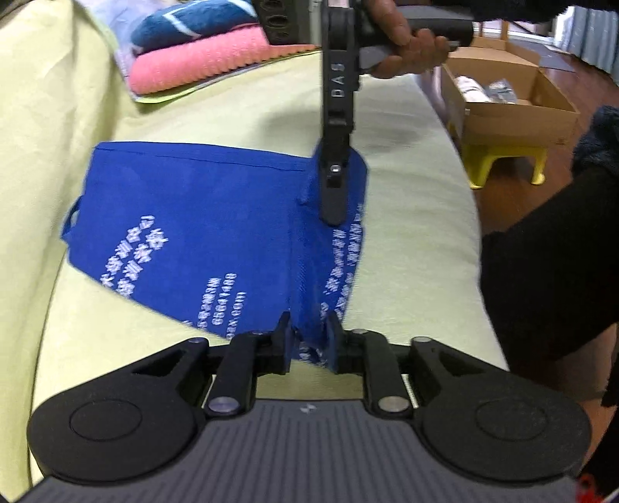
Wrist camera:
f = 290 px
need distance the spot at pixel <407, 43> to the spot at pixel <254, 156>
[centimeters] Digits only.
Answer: 17
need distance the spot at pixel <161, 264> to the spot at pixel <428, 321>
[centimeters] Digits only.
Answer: 23
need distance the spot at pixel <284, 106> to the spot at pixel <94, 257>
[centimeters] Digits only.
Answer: 31
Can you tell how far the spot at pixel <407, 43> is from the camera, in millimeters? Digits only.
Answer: 174
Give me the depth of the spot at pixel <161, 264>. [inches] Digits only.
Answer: 10
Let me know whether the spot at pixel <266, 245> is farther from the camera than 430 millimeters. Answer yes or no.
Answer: no
